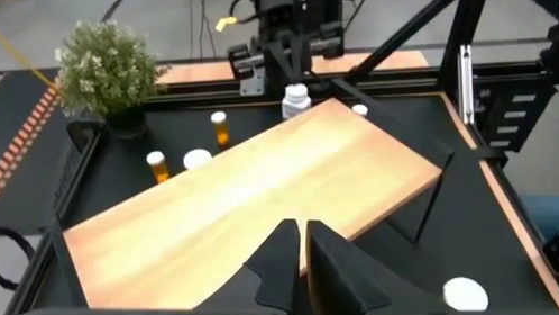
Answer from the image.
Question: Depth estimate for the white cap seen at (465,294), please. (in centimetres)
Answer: 40.1 cm.

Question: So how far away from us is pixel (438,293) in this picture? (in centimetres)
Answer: 47.3 cm.

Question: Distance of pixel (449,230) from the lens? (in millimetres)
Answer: 543 mm.

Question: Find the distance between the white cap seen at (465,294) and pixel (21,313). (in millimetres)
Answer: 557 mm.

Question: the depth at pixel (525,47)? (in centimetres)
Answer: 234.2 cm.

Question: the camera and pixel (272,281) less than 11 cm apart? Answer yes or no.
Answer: Yes.

